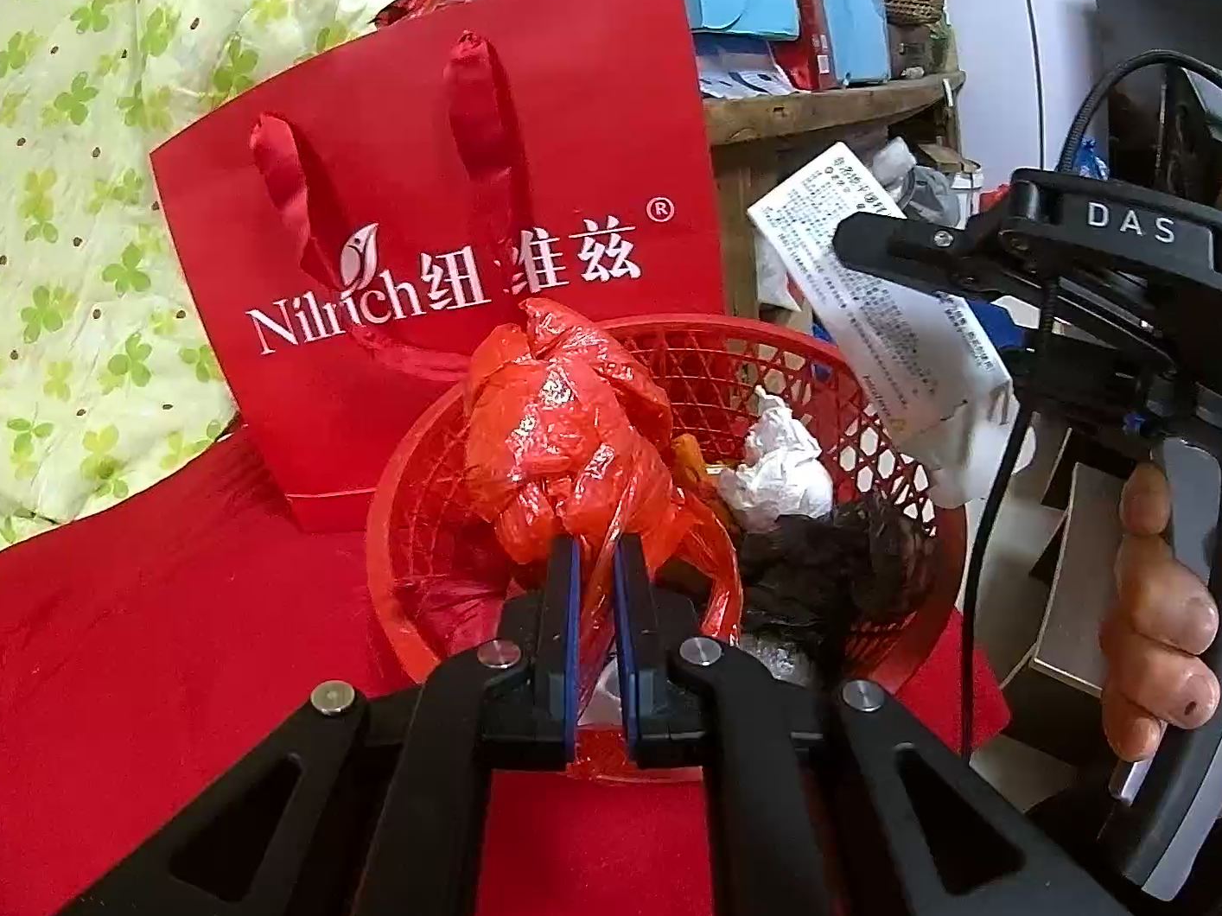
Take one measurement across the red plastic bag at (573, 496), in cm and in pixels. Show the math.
Real size ≈ 4.7 cm
Edges: (495, 531), (668, 454)
Size in the image = √((668 − 495)² + (531 − 454)²) = 189 px
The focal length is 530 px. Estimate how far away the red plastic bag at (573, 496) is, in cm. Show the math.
Distance from the camera = focal length × real size ÷ size in the image = 530 × 4.7 ÷ 189 = 13.2 cm
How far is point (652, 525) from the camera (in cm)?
12.6
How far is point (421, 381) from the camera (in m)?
0.30
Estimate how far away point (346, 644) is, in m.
0.31
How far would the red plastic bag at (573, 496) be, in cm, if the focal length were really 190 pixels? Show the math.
Distance from the camera = focal length × real size ÷ size in the image = 190 × 4.7 ÷ 189 = 4.7 cm
